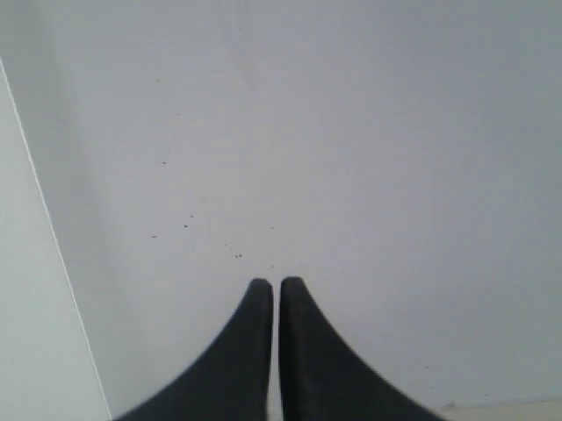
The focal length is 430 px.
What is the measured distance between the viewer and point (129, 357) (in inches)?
32.50

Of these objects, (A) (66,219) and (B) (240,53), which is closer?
(B) (240,53)

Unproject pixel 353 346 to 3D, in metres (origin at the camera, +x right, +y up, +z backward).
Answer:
(0.120, -0.250, -0.707)

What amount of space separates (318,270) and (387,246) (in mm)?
121

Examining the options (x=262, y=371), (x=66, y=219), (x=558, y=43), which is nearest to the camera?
(x=262, y=371)

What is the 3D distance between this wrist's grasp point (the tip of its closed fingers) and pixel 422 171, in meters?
0.54

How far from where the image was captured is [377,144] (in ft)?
2.10

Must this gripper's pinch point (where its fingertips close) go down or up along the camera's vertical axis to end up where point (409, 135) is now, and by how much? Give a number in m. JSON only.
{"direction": "up", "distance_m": 0.113}

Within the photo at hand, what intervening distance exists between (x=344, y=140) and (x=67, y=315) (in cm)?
54.2

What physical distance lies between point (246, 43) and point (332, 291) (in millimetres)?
409

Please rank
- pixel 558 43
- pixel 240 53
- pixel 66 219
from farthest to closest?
pixel 66 219, pixel 240 53, pixel 558 43

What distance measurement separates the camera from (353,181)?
0.66 meters

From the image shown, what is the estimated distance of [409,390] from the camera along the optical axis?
0.69 meters

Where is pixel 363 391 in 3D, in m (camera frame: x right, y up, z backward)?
(0.013, -0.031, -0.068)

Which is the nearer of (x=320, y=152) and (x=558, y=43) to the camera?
(x=558, y=43)

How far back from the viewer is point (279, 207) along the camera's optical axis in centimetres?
70.9

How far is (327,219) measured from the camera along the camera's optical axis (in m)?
0.69

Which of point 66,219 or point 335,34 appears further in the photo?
point 66,219

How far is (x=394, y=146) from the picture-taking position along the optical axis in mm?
630

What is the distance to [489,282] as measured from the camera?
609 mm

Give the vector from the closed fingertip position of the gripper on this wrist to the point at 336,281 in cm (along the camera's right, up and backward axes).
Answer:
(9.2, -11.2, -57.7)

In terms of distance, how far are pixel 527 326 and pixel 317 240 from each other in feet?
1.03

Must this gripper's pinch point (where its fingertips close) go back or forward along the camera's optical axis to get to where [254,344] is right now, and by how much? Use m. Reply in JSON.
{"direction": "back", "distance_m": 0.038}

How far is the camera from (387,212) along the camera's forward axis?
0.65 m

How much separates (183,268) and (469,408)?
19.70 inches

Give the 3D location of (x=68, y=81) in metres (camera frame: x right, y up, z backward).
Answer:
(-0.334, 0.176, -0.693)

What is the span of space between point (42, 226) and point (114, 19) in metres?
0.35
